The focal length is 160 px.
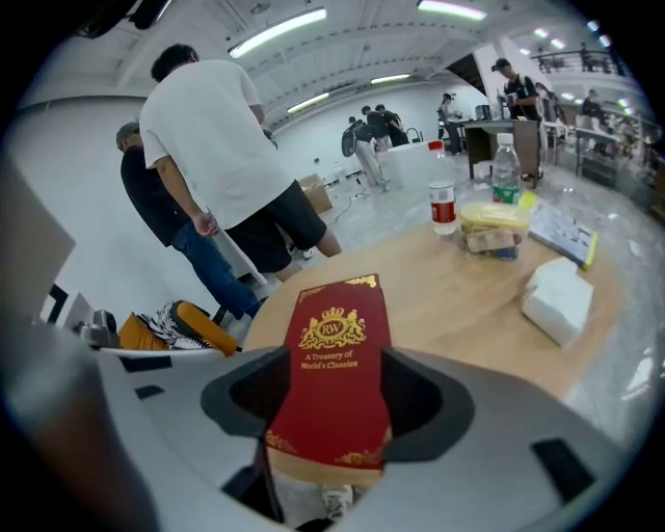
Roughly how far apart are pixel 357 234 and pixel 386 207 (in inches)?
24.66

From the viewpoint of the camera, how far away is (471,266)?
25.3 centimetres

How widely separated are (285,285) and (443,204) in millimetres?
481

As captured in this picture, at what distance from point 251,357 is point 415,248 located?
0.393 meters

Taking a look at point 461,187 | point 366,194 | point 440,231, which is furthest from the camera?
point 366,194

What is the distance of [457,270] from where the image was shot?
26.3 cm

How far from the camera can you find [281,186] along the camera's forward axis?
21.91 inches

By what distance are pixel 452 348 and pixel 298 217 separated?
68.1 cm

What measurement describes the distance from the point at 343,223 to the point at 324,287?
5.687ft

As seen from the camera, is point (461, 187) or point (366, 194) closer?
point (461, 187)

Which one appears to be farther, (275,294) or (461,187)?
(461,187)

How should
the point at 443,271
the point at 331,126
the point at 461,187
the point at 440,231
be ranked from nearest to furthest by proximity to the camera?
the point at 443,271, the point at 440,231, the point at 461,187, the point at 331,126

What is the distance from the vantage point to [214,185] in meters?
0.428

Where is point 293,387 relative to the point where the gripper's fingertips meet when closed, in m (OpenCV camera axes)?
(-0.047, 0.107, 0.073)

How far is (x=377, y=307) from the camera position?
225 millimetres

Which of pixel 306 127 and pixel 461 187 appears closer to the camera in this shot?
pixel 461 187

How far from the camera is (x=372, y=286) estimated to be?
260mm

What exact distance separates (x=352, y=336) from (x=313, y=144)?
548.2 centimetres

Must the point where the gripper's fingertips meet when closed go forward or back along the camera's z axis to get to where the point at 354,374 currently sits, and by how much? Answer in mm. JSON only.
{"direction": "forward", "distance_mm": 59}

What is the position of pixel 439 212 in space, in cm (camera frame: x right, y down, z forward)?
(25.6, -13.7, 32.6)

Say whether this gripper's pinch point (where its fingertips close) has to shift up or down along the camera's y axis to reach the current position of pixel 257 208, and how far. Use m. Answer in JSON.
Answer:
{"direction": "up", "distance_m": 0.280}

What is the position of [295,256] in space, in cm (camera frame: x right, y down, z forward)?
(-41.8, -14.3, 169.9)

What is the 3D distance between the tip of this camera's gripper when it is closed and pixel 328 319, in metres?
0.142

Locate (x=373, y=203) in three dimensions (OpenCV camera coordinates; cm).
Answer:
(56.7, -93.3, 208.1)

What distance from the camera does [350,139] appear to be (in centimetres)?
218.7

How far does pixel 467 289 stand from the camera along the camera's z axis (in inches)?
8.91

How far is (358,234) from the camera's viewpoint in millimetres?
1569
